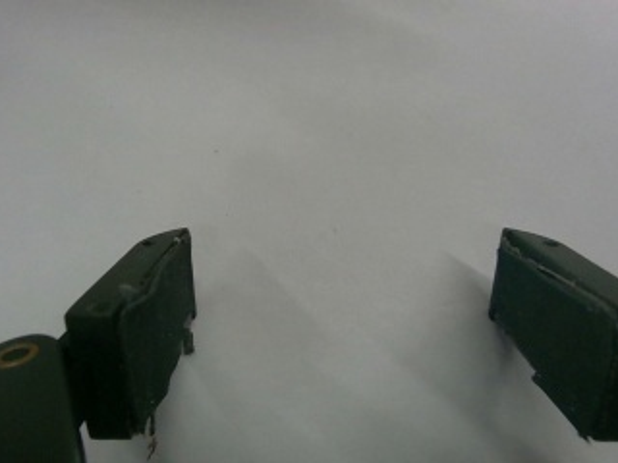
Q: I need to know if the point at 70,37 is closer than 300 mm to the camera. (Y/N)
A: Y.
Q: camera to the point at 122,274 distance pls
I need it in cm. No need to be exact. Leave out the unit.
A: 7
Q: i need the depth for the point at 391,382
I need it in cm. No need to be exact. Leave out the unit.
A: 10
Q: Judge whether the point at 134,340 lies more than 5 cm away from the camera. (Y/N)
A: Y.
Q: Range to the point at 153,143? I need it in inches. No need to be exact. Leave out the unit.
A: 5
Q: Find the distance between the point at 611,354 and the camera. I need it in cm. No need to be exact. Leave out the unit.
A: 6
